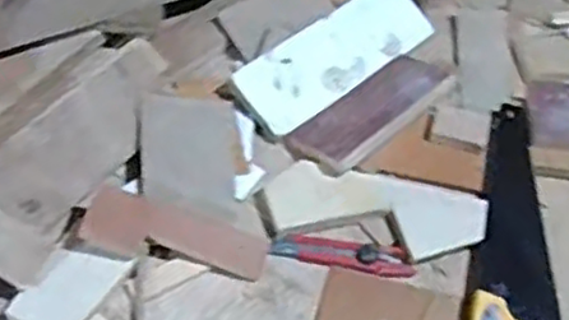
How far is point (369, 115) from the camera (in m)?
0.941
